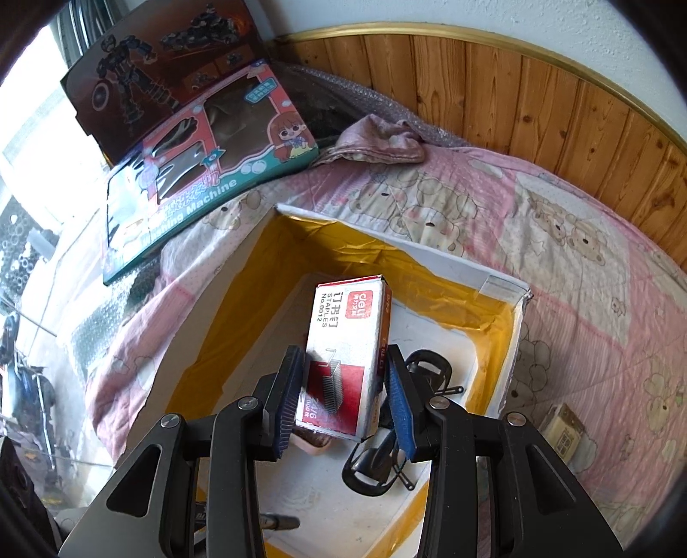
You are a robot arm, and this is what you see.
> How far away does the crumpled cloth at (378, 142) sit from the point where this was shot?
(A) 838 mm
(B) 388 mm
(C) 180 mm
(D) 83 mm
B
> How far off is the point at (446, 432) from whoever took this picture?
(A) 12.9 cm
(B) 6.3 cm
B
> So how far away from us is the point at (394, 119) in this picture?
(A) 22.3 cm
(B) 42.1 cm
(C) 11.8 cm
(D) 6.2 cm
B
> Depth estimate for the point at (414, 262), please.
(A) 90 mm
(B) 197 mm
B
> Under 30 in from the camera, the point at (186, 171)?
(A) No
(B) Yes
B
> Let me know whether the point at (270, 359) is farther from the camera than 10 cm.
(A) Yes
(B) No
A
